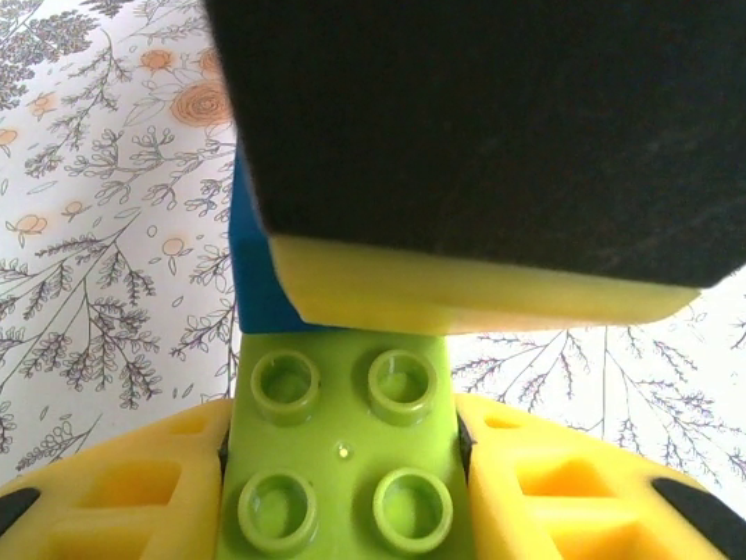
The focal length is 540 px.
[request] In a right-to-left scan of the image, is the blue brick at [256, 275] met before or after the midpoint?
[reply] after
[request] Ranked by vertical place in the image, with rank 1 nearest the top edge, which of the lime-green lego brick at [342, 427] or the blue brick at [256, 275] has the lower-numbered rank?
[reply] the blue brick
